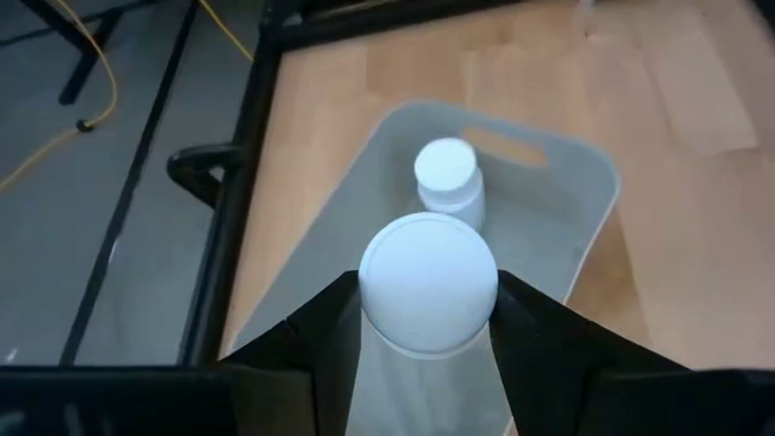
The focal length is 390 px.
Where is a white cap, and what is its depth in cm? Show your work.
Position in the image: (429, 270)
Endpoints: (377, 233), (477, 333)
Size in the image = sqrt((477 - 377)**2 + (333 - 233)**2) = 141 px
True size ~ 3.4 cm
Distance from the camera = focal length * true size / size in the image = 390 * 3.4 / 141 = 9.4 cm
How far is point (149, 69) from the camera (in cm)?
204.8
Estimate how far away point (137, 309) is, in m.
1.375
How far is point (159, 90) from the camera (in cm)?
193.6
